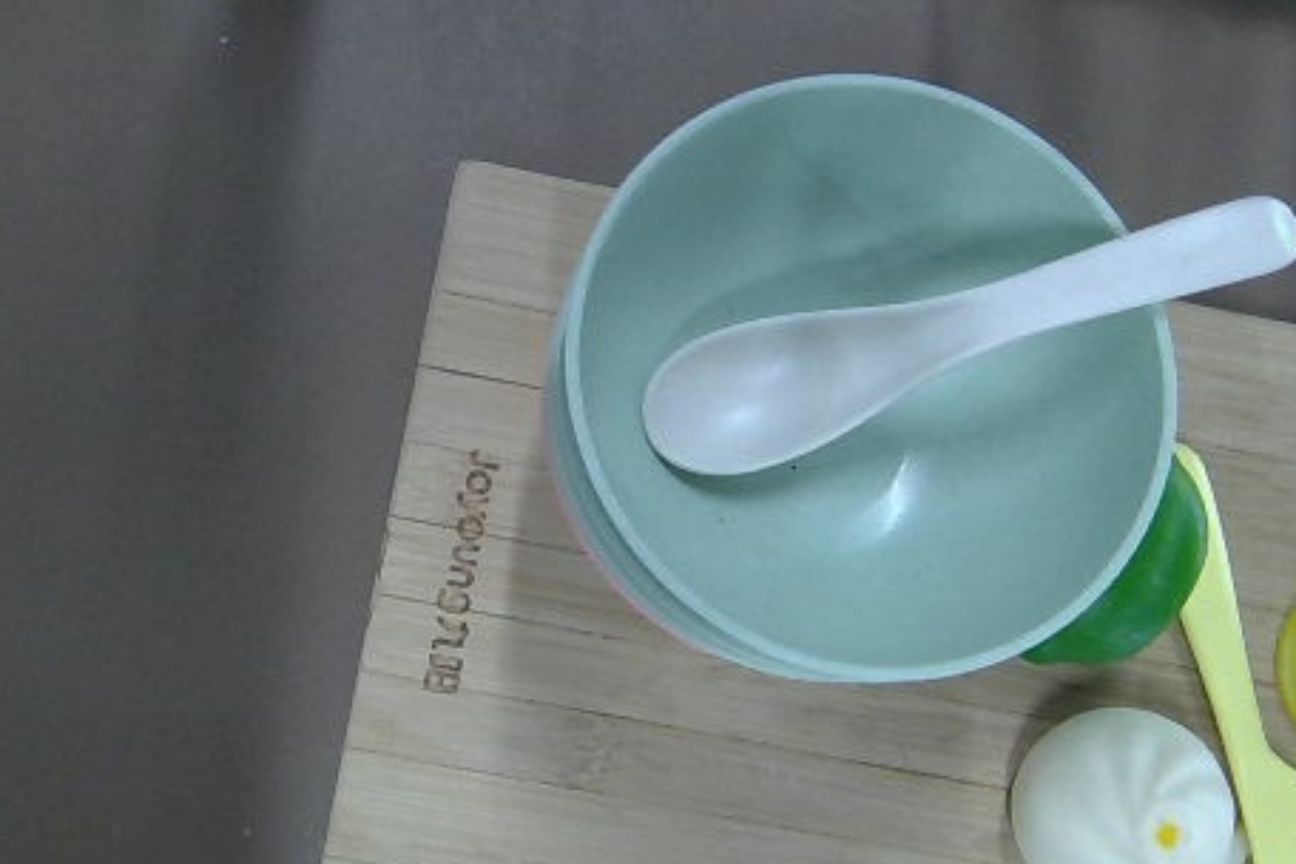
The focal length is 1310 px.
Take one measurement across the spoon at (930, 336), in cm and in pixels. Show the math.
Physical size ≈ 14.9 cm
Edges: (646, 431), (1291, 216)
Apparent size = √((1291 - 646)² + (431 - 216)²) = 680 px
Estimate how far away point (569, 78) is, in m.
0.403
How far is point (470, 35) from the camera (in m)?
0.402
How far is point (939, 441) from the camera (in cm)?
33.8
